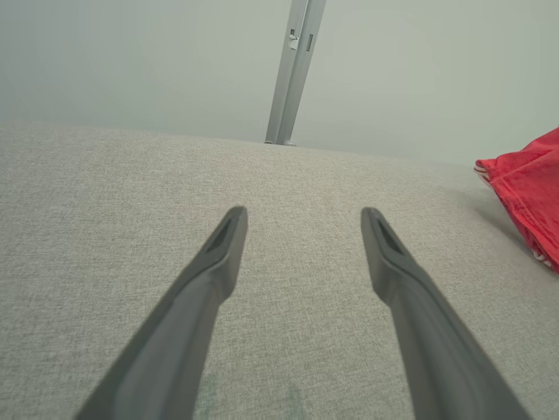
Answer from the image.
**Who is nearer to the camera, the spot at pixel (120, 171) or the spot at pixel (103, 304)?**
spot at pixel (103, 304)

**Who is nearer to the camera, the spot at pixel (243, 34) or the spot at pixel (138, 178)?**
spot at pixel (138, 178)

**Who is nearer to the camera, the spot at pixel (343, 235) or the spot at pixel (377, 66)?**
spot at pixel (343, 235)

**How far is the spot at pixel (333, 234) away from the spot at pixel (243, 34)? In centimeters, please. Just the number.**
48.1

